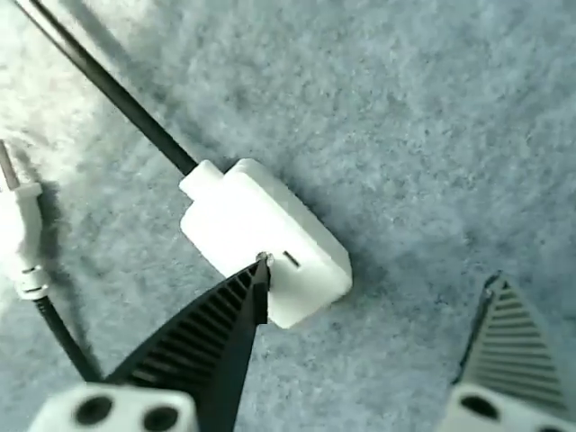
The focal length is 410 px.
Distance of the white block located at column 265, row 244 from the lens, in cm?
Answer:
11.7
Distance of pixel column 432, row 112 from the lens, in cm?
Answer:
11.1
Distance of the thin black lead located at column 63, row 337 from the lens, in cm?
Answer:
14.7
